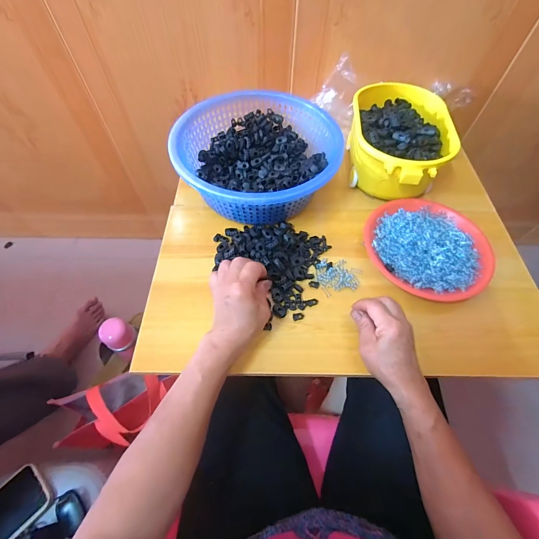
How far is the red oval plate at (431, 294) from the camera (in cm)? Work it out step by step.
Endpoints: (366, 250), (493, 250)
Physical size ≈ 21.1 cm
Apparent size = 493 − 366 = 127 px
Focal length ≈ 290 px
Distance from the camera = focal length × physical size ÷ apparent size = 290 × 21.1 ÷ 127 = 48.2 cm
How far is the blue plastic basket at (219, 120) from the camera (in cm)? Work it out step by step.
Endpoints: (167, 150), (344, 150)
Physical size ≈ 31.3 cm
Apparent size = 344 − 167 = 177 px
Distance from the camera = focal length × physical size ÷ apparent size = 290 × 31.3 ÷ 177 = 51.3 cm
